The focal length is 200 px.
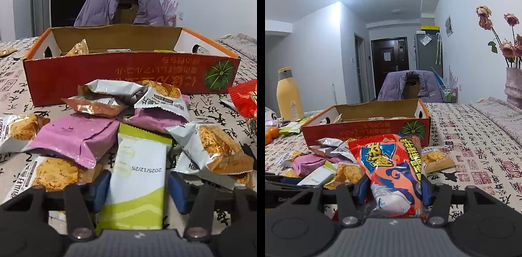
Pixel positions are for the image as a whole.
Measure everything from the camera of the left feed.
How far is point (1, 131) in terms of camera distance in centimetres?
19.1

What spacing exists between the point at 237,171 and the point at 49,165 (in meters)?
0.159

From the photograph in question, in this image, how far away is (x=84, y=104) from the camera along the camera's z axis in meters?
0.202

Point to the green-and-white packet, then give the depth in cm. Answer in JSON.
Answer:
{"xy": [139, 162], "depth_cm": 16.2}

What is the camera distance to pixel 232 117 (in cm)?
26.0

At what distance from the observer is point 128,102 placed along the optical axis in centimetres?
22.0

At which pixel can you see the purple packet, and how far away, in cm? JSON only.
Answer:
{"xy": [79, 136], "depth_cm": 16.9}

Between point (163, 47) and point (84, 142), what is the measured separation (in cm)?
39.8

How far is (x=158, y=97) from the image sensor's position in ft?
0.712

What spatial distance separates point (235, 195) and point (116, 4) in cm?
124.3

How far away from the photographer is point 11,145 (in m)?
0.179

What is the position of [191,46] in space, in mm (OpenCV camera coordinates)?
(143, -188, 410)

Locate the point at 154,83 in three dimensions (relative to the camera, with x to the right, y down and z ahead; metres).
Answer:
(0.031, -0.056, 0.237)

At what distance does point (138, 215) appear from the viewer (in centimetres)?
12.4

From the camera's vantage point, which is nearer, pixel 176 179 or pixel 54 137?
pixel 176 179

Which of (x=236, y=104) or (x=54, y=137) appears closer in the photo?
(x=236, y=104)

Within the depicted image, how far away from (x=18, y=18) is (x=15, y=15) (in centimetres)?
12.0

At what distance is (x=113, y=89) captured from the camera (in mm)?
219

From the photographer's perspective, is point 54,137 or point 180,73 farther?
point 180,73

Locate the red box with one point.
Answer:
(116, 76)
